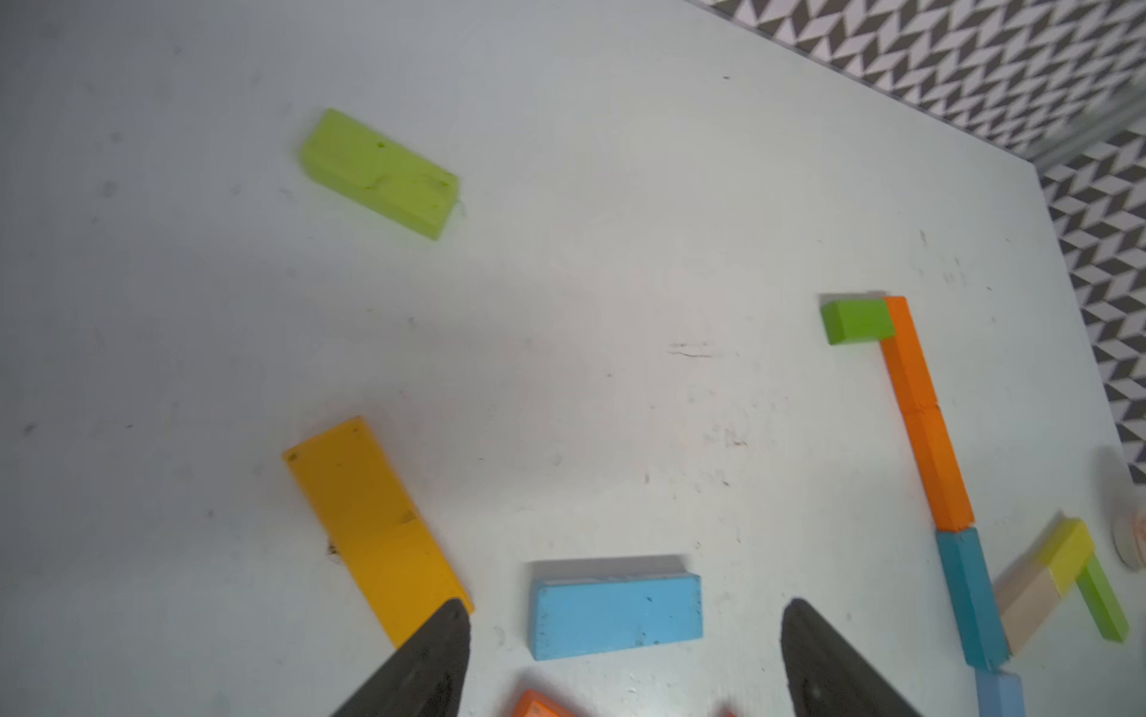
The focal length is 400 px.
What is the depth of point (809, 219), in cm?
34.1
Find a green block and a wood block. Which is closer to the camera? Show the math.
Green block: pixel (352, 158), depth ≈ 18.9 cm
Wood block: pixel (364, 506), depth ≈ 16.3 cm
Depths: 16.3 < 18.9
Closer to the camera: wood block
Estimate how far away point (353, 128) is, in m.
0.191
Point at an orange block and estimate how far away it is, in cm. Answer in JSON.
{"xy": [949, 499], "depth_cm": 30.7}
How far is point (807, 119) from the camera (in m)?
0.378
